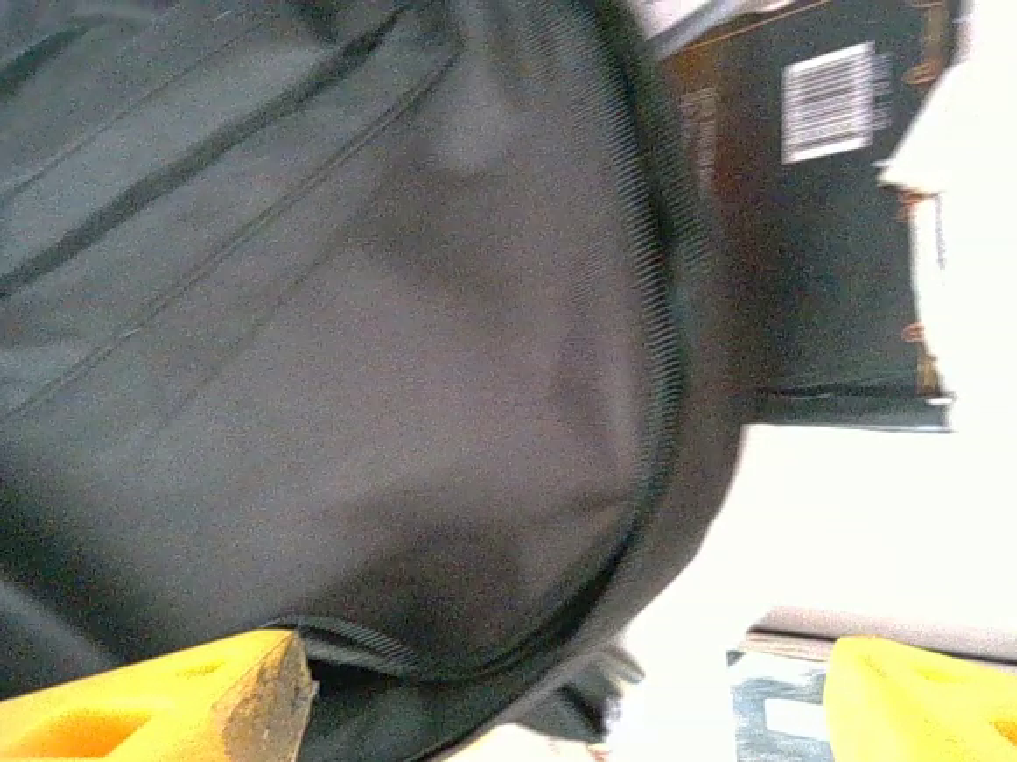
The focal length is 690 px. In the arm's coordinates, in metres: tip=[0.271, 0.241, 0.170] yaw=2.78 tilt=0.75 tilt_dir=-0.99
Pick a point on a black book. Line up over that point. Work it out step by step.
Black book: pixel (823, 209)
Spot straight below the gripper: (858, 510)
Offset right in the picture ≈ -0.009 m
Offset up in the picture ≈ 0.092 m
Picture right, in the arm's axes = (cos(yaw), sin(yaw)) = (cos(2.78), sin(2.78)) = (-0.935, 0.354)
Picture up, in the arm's axes = (-sin(yaw), cos(yaw)) = (-0.354, -0.935)
Move = offset right × picture right + offset up × picture up = -0.009 × (-0.935, 0.354) + 0.092 × (-0.354, -0.935) = (-0.024, -0.089) m
Goal = tip + move = (0.271, 0.241) + (-0.024, -0.089) = (0.247, 0.152) m
Length of the move = √((-0.024)² + (-0.089)²) = 0.092 m
Lined up already (within 0.02 m)? 0.092 ≥ 0.02, so no
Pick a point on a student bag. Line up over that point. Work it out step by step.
Student bag: pixel (350, 349)
Spot straight below the gripper: (858, 510)
Offset right in the picture ≈ -0.156 m
Offset up in the picture ≈ 0.051 m
Picture right, in the arm's axes = (cos(yaw), sin(yaw)) = (cos(2.78), sin(2.78)) = (-0.935, 0.354)
Picture up, in the arm's axes = (-sin(yaw), cos(yaw)) = (-0.354, -0.935)
Move = offset right × picture right + offset up × picture up = -0.156 × (-0.935, 0.354) + 0.051 × (-0.354, -0.935) = (0.128, -0.103) m
Goal = tip + move = (0.271, 0.241) + (0.128, -0.103) = (0.399, 0.138) m
Length of the move = √(0.128² + (-0.103)²) = 0.164 m
Lined up already (within 0.02 m)? 0.164 ≥ 0.02, so no
